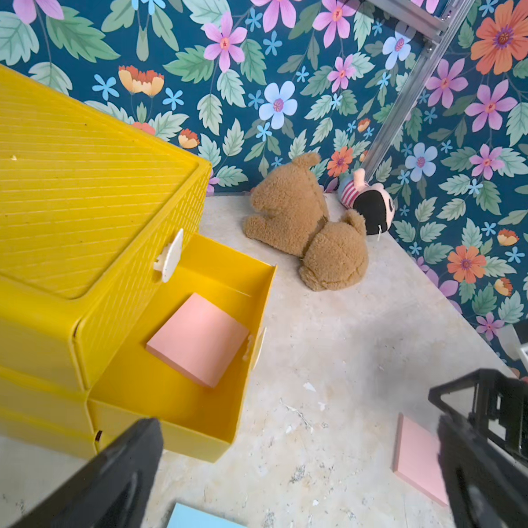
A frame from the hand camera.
**Question:** From the camera's point of view, which way should the gripper move to reach the pink sticky note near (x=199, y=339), right or left?
(A) right
(B) left
**Answer:** (B) left

**Question:** If a vertical line swept across the image from right to left, which would it hit last: the pink sticky note or the brown teddy bear?
(A) the brown teddy bear
(B) the pink sticky note
**Answer:** (B) the pink sticky note

**Question:** Is the yellow drawer near (x=43, y=199) most distant from the left or right edge of the photo?
(A) left
(B) right
**Answer:** (B) right

**Question:** In a nearest-first ordering of the brown teddy bear and the pink sticky note by distance from the camera, would placing the pink sticky note first be wrong or correct?
(A) correct
(B) wrong
**Answer:** (A) correct

**Question:** With pixel rows counted downward from the top edge, which has the larger row number, the brown teddy bear or the pink sticky note?
(A) the brown teddy bear
(B) the pink sticky note
**Answer:** (B) the pink sticky note

**Question:** If the image were cropped to keep only x >= width / 2, would the yellow drawer near (x=43, y=199) be cut out?
(A) yes
(B) no
**Answer:** (A) yes

